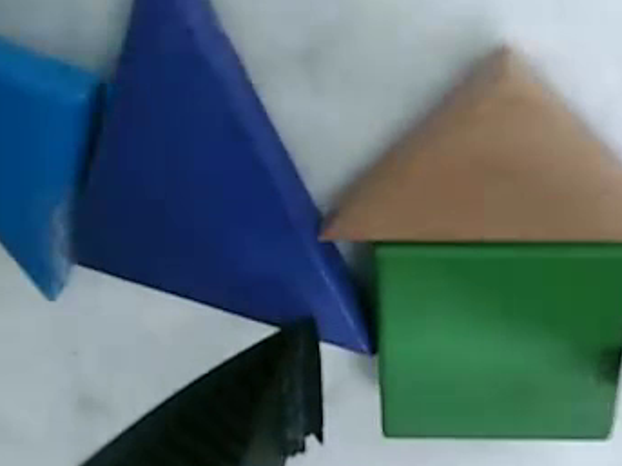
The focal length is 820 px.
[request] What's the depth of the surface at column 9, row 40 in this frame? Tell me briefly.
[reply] The depth of the surface at column 9, row 40 is 104 mm.
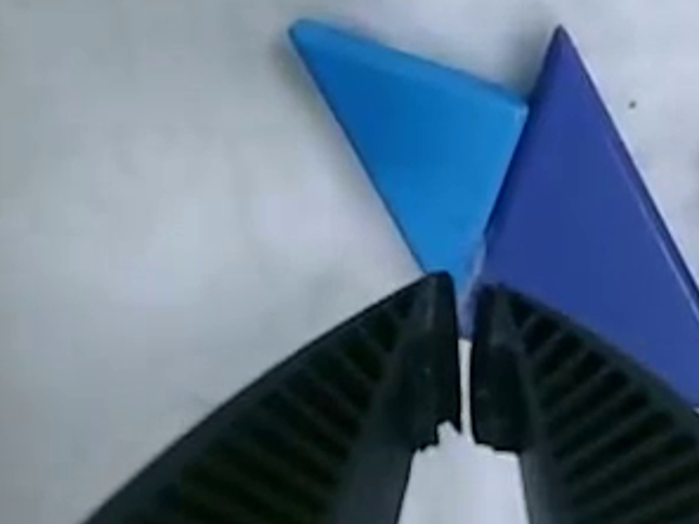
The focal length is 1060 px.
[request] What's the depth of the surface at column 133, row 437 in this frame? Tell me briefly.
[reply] The depth of the surface at column 133, row 437 is 182 mm.
